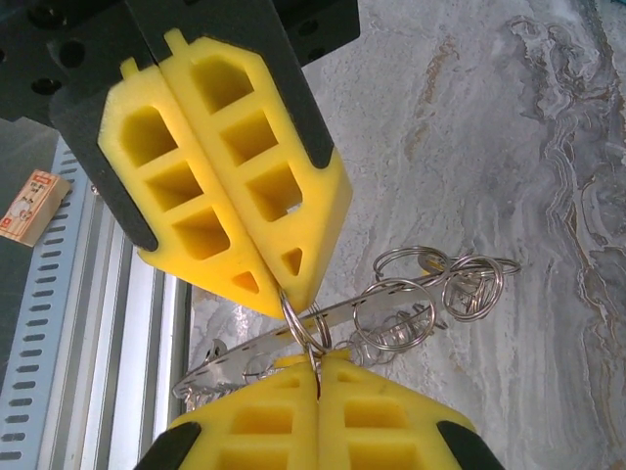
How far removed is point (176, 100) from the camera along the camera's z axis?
0.078m

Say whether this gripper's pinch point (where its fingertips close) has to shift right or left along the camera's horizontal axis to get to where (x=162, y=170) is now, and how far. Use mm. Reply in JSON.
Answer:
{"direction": "left", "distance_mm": 34}

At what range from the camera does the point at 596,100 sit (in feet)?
0.894

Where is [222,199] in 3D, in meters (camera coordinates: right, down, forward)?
(-0.020, -0.008, 0.083)

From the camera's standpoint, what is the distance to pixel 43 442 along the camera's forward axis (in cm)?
24.9

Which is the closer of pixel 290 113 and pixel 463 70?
pixel 290 113

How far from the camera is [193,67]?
7.7 centimetres

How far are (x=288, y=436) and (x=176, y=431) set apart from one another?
18 millimetres

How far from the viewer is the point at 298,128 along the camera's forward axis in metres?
0.079

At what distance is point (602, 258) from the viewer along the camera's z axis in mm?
233

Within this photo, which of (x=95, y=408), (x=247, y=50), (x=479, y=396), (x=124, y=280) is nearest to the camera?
(x=247, y=50)

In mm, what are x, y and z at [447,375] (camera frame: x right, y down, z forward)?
(78, 82, 224)

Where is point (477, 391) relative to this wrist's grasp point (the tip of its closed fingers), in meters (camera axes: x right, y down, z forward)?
(0.093, 0.054, 0.125)

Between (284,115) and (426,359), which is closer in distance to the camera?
(284,115)

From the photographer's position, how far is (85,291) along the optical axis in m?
0.286

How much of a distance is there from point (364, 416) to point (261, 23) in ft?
0.259

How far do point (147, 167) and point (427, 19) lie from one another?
32.9 cm

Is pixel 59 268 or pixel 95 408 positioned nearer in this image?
pixel 95 408

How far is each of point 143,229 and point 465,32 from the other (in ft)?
1.077

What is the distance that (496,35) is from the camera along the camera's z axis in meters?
0.309

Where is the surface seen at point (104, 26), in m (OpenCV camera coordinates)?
(-0.044, -0.044, 0.080)

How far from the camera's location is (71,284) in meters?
0.290

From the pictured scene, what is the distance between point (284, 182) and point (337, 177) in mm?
13

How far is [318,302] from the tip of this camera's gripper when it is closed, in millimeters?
160

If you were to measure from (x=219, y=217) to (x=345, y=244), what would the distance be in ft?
0.610

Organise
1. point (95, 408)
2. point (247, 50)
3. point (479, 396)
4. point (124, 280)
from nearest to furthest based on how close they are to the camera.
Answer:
1. point (247, 50)
2. point (479, 396)
3. point (95, 408)
4. point (124, 280)

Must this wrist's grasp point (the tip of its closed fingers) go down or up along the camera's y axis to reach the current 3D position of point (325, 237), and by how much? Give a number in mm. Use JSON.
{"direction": "up", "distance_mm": 35}
